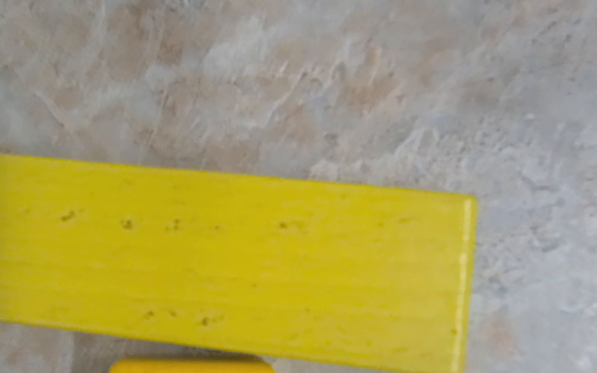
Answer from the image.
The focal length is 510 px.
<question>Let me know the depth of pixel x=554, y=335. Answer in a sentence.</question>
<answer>In camera coordinates, pixel x=554, y=335 has a depth of 9.9 centimeters.</answer>
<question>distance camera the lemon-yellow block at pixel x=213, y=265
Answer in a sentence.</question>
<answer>The estimated depth of the lemon-yellow block at pixel x=213, y=265 from the camera is 8.4 centimeters.</answer>
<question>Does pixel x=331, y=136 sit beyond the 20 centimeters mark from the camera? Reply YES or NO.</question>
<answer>NO</answer>
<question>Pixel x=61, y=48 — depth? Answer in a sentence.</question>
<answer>Looking through the camera, pixel x=61, y=48 is about 9.8 centimeters away.</answer>
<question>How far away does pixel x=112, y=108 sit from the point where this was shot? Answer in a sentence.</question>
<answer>In camera coordinates, pixel x=112, y=108 has a depth of 9.7 centimeters.</answer>
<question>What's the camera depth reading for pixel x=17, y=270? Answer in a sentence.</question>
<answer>Pixel x=17, y=270 is at a depth of 8.1 centimeters.</answer>
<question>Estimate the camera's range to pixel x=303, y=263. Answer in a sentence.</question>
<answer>From where the picture was taken, pixel x=303, y=263 is about 8.5 centimeters away.</answer>
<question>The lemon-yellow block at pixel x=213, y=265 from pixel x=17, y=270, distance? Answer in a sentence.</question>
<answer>The segment joining the lemon-yellow block at pixel x=213, y=265 and pixel x=17, y=270 has a length of 3.5 centimeters.</answer>
